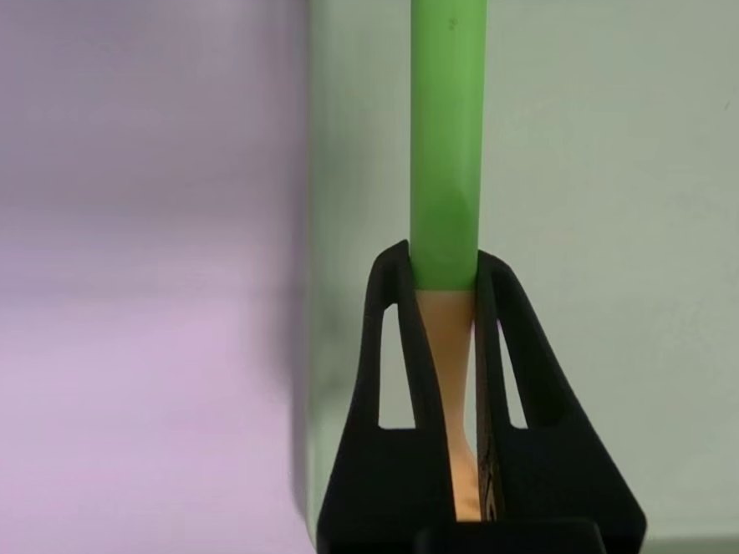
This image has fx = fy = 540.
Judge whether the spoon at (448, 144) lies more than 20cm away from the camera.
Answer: No.
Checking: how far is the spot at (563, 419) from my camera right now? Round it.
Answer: 8cm.
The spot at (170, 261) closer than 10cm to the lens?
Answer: No.
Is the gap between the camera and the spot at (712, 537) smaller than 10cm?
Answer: No.
